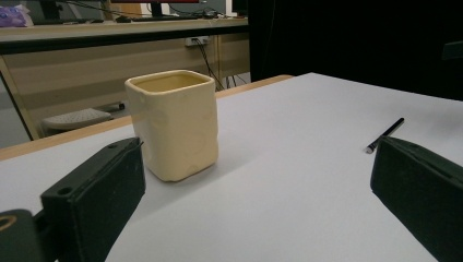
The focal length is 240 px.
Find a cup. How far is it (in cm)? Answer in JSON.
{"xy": [173, 103], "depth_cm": 23.0}
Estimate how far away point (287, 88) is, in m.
0.594
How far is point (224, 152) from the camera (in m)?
0.335
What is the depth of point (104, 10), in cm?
159.0
